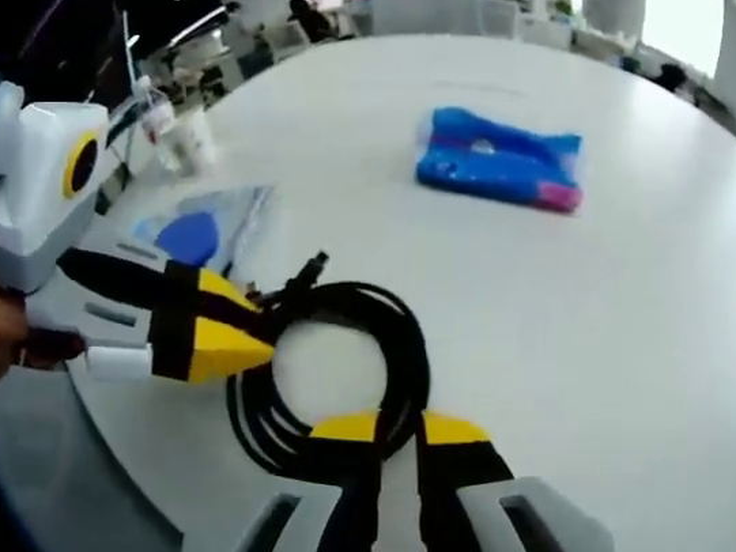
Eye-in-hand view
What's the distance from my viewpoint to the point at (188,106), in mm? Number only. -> 3395
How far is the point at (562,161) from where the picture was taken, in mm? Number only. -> 181
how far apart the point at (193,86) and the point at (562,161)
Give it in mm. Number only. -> 4915
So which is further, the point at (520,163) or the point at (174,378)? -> point at (520,163)
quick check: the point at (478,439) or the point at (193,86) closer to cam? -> point at (478,439)
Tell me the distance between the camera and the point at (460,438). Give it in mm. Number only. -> 77
